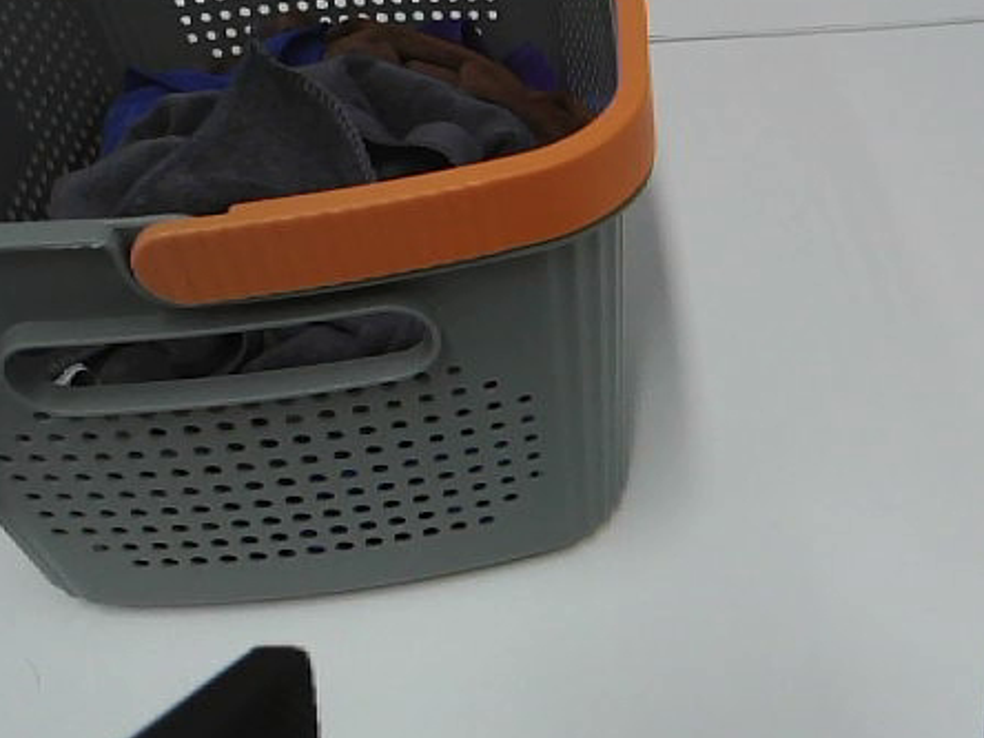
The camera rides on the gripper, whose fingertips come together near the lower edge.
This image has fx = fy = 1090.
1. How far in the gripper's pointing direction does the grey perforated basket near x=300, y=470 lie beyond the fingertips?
23.4cm
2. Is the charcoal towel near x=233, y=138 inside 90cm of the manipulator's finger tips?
yes
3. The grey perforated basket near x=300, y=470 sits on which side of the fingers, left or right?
left
